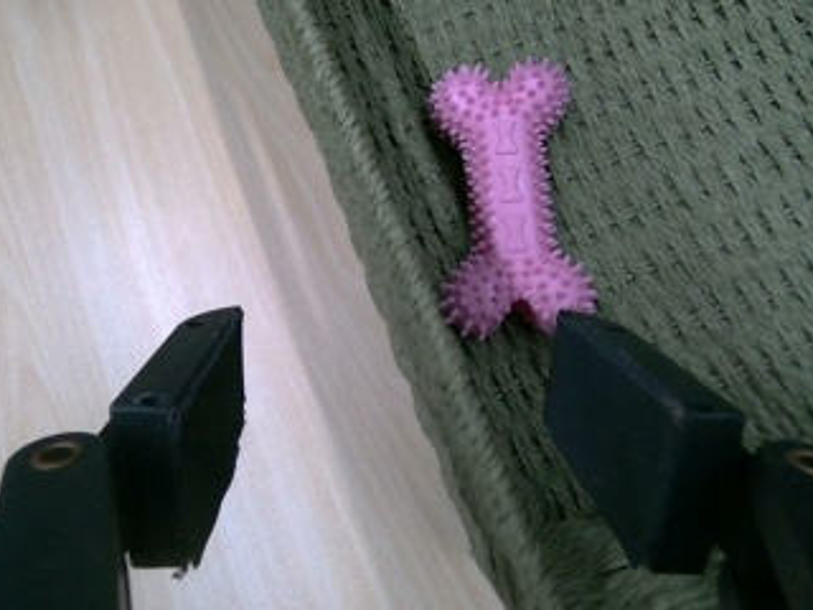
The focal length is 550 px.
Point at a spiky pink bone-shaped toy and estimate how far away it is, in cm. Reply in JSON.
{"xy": [509, 191], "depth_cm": 21.8}
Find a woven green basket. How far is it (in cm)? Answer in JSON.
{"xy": [717, 153], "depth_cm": 24.0}
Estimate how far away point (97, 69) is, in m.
0.297
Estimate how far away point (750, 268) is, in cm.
22.9
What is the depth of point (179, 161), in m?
0.278
